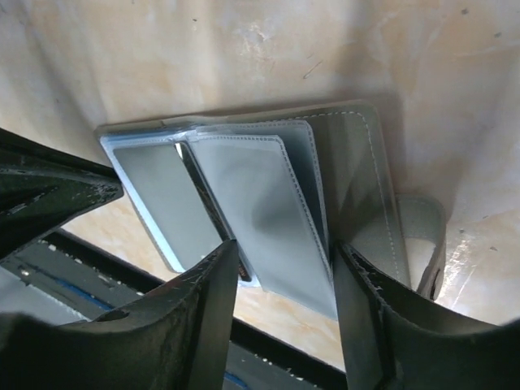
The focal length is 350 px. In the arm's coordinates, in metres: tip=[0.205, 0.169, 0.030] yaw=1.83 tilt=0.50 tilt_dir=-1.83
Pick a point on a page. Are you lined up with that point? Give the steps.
Page: pixel (266, 211)
Where the gripper would land: (287, 242)
Gap right in the picture ≈ -0.011 m
Gap up in the picture ≈ 0.013 m
Picture right, in the arm's axes = (cos(yaw), sin(yaw)) = (cos(1.83), sin(1.83)) = (-0.256, 0.967)
Picture up, in the arm's axes = (-sin(yaw), cos(yaw)) = (-0.967, -0.256)
Move = gap right × picture right + gap up × picture up = -0.011 × (-0.256, 0.967) + 0.013 × (-0.967, -0.256) = (-0.010, -0.014) m
Goal = tip + move = (0.205, 0.169) + (-0.010, -0.014) = (0.195, 0.155) m
Length of the move = √((-0.010)² + (-0.014)²) = 0.017 m
Lined up (within 0.02 m)? 0.017 < 0.02, so yes
